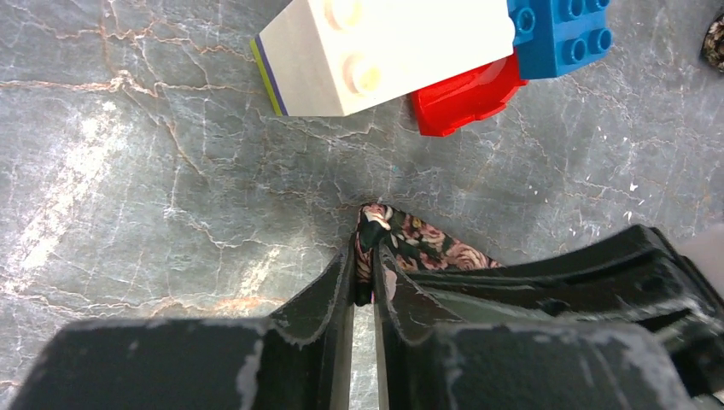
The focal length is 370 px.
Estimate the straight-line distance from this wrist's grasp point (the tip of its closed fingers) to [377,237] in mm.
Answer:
19

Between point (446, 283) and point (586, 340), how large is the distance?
0.138 m

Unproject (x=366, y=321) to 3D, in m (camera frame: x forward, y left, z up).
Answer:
(0.212, 0.001, -0.067)

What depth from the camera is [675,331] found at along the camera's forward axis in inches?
4.73

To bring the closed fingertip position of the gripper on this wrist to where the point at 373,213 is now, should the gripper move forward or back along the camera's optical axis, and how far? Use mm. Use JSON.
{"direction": "forward", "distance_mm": 31}

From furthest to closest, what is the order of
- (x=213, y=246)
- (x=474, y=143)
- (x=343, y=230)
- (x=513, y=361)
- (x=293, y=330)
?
(x=474, y=143) → (x=343, y=230) → (x=213, y=246) → (x=293, y=330) → (x=513, y=361)

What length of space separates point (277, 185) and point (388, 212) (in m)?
0.057

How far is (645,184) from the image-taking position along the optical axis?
0.312 m

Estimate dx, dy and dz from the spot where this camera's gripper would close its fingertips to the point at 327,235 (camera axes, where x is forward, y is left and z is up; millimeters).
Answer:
(40, 19, 4)

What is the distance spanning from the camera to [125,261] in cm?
15.1

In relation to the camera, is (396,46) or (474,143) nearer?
(396,46)

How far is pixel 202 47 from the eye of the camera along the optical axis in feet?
0.479

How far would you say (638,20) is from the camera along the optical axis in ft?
0.854

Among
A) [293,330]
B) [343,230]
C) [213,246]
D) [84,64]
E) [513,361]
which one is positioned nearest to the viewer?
[513,361]

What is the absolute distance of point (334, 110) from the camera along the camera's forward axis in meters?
0.102

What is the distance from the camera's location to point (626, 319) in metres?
0.125

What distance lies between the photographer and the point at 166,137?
0.484 feet

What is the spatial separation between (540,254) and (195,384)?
27.8 cm

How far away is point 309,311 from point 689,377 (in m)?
0.131

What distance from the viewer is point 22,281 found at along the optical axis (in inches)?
5.39

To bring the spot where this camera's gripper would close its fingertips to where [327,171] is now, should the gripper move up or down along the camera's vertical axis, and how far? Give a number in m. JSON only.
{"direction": "up", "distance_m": 0.036}

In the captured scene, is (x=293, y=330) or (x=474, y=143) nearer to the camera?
(x=293, y=330)

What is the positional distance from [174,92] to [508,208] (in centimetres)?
20.2

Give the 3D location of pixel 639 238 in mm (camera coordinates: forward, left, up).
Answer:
(148, -110, -13)

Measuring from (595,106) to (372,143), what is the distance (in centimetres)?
17.9

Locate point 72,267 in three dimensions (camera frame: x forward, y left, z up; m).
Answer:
(0.143, 0.116, -0.024)

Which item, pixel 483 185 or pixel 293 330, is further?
pixel 483 185
